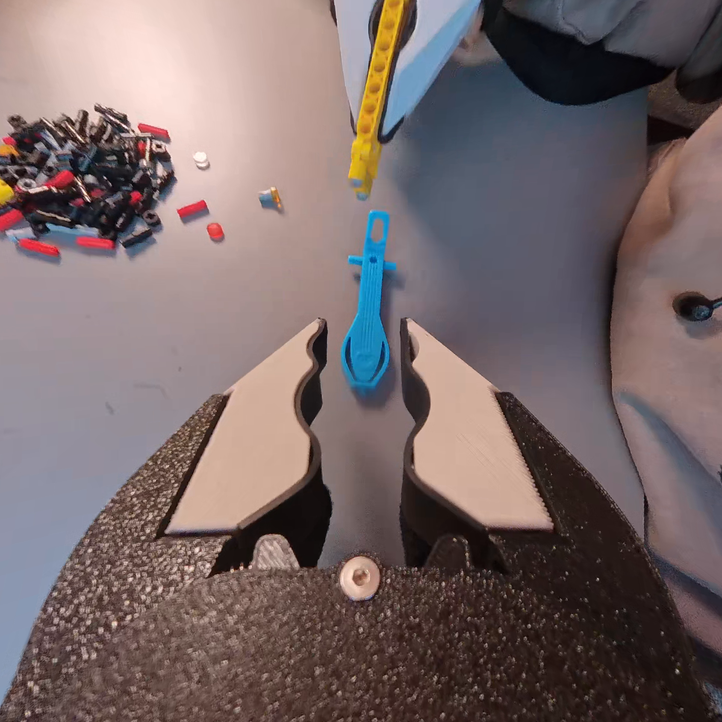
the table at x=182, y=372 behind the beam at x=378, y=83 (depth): 3.2 cm
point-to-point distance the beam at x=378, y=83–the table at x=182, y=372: 15.7 cm
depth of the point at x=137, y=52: 22.1 cm
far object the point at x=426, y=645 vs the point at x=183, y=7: the point at x=183, y=7
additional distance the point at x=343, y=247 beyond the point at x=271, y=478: 13.4 cm
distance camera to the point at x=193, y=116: 21.5 cm
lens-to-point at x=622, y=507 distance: 18.7 cm
